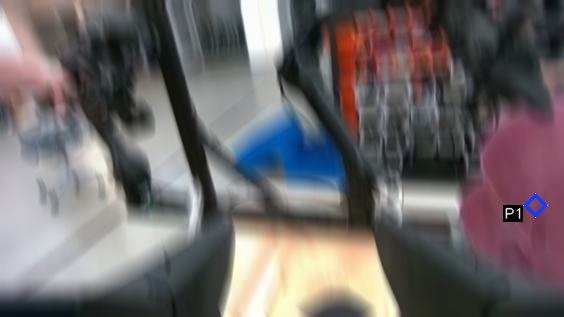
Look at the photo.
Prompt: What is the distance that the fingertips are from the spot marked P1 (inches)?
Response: 13.4

